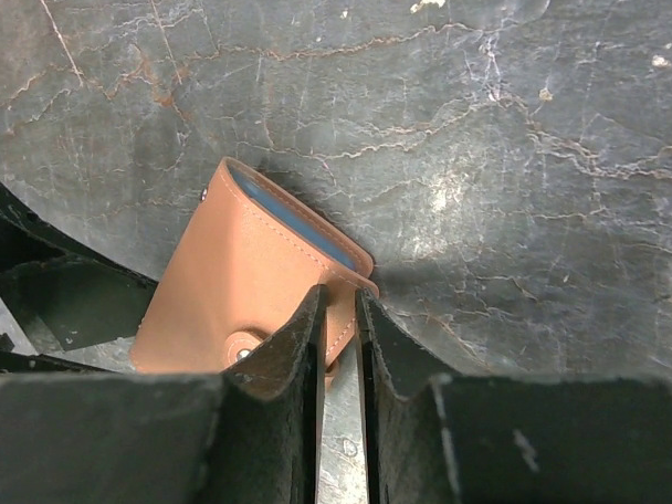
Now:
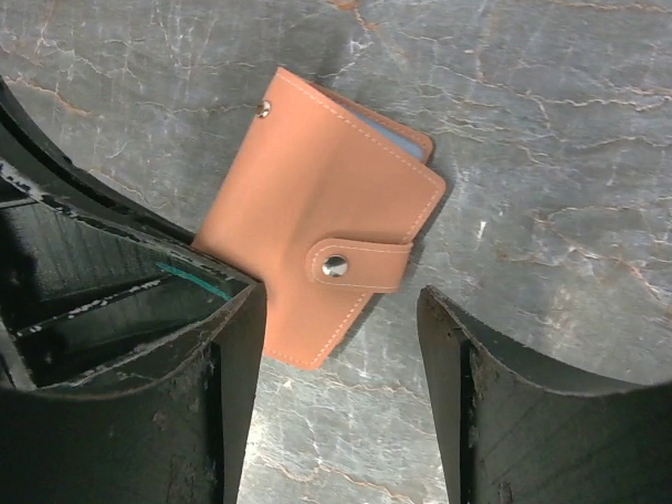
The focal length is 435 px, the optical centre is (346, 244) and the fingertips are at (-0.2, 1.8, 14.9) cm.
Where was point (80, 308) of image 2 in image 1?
out of view
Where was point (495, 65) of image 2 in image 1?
[280, 131]
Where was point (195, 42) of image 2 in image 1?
[86, 157]
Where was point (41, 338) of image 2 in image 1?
out of view
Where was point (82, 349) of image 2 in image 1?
out of view
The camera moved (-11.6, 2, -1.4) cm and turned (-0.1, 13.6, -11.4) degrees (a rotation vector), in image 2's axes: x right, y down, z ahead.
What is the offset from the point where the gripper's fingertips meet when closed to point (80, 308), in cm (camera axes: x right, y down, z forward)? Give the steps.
Match in image 1: out of view, so can't triangulate
Estimated depth ≈ 14.1 cm
Right of the camera = (x − centre x) × depth ÷ focal length = (80 − 346) × 14.1 ÷ 435 = -8.6 cm
Down from the camera = (y − centre y) × depth ÷ focal length = (308 − 244) × 14.1 ÷ 435 = 2.1 cm
From the fingertips = (right, down, depth) − fingertips = (-8.6, 2.1, 14.1) − (-0.2, 1.8, 14.9) = (-8.4, 0.3, -0.8) cm
Between the fingers? no
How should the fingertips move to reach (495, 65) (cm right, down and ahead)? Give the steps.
Match in image 1: (280, 131)
Lens distortion: small
With the camera's turn undone = (280, 131) rotated by (0.1, -13.6, 11.4) degrees = (195, 101)
Parallax in x = 195 − 495 = -300 px
Pixels from centre = 195 − 346 = -151 px
Depth = (focal length × move right − pixels from centre × move ahead) ÷ parallax = (435 × (-11.6) − (-151) × (-1.4)) ÷ (-300) = (-5046 − 211.4) ÷ (-300) = -5257.4 ÷ (-300) = 17.5 cm
Right of the camera = (x − centre x) × depth ÷ focal length = (495 − 346) × 17.5 ÷ 435 = 6.0 cm
Down from the camera = (y − centre y) × depth ÷ focal length = (65 − 244) × 17.5 ÷ 435 = -7.2 cm
From the fingertips = (right, down, depth) − fingertips = (6.0, -7.2, 17.5) − (-0.2, 1.8, 14.9) = (6.2, -9.0, 2.6) cm
Between the fingers? no
